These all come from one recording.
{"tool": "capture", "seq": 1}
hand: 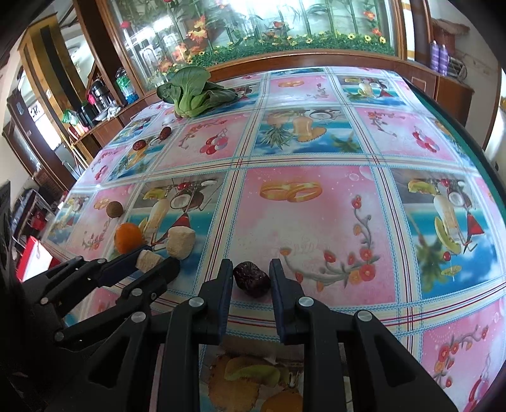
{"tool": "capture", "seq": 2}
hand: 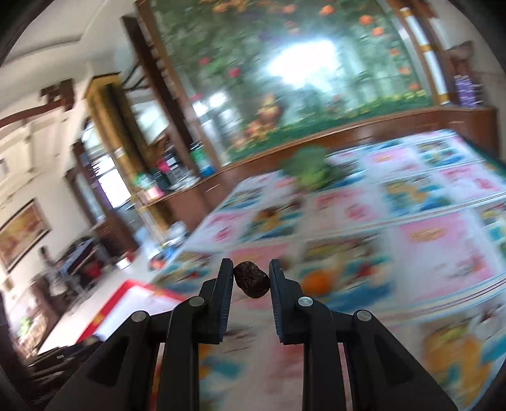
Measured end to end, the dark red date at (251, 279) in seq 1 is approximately 2.6 cm.
